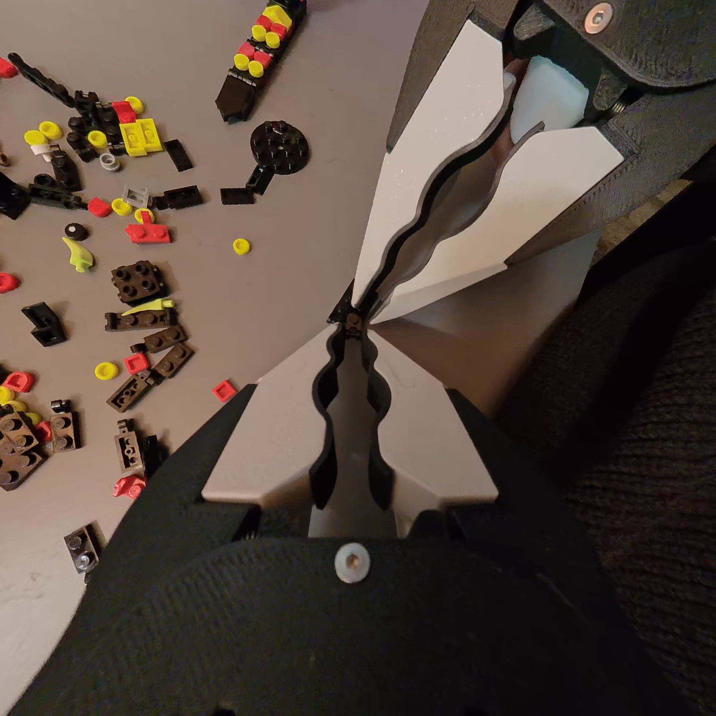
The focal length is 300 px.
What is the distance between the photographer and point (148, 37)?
168 mm

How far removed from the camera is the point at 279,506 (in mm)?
64

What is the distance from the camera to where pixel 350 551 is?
0.052 m

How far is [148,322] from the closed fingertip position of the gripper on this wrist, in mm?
98

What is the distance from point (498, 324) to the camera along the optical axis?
181 mm

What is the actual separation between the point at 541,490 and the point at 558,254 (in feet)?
0.626

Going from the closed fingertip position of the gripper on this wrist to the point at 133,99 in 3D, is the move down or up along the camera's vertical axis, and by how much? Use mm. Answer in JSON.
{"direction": "up", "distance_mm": 121}

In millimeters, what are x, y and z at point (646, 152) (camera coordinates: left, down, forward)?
(-82, -58, 86)

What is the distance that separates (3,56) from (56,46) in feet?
0.080

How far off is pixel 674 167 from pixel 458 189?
0.123m

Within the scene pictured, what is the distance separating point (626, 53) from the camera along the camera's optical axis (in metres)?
0.079

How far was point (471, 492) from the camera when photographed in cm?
6.5

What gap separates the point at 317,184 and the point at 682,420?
19.7 centimetres

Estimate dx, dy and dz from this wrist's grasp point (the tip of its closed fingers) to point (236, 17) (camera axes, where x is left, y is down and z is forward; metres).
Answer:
(0.073, -0.192, 0.029)

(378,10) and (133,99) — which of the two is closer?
(133,99)

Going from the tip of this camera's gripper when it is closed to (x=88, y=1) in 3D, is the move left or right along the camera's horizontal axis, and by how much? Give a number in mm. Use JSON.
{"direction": "left", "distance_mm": 147}

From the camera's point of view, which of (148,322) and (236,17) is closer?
(148,322)

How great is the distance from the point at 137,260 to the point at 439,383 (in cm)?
15.3

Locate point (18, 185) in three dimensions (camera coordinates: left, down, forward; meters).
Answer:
(0.157, -0.080, 0.139)

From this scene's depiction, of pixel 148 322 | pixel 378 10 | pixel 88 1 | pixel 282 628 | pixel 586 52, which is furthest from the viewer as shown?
pixel 378 10

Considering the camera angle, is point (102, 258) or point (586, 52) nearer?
point (586, 52)

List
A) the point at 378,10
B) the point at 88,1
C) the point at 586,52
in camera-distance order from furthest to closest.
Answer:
the point at 378,10
the point at 88,1
the point at 586,52

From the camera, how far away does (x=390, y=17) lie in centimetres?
20.6

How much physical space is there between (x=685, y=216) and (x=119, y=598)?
14.41 inches

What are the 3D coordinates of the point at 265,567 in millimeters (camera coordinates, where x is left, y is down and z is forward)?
(15, 35, 49)

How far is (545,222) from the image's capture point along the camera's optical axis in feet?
0.328

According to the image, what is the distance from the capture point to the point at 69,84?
15.5 centimetres
